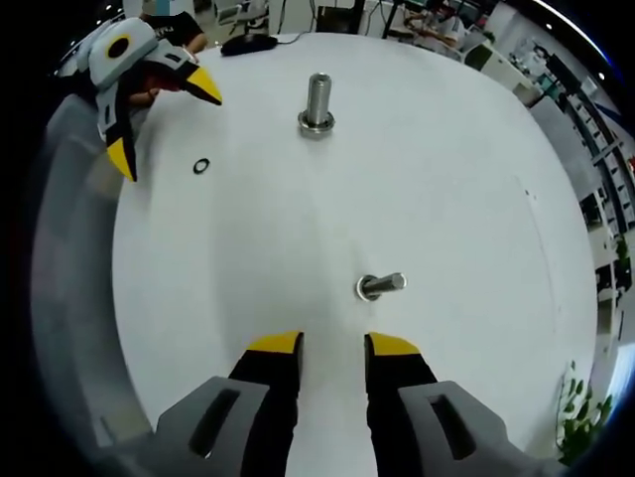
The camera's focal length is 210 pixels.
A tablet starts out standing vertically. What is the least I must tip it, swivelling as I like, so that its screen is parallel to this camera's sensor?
Approx. 72°
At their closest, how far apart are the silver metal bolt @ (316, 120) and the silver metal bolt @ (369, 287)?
Approx. 13.2 cm
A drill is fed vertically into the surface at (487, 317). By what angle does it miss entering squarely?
Approx. 0°
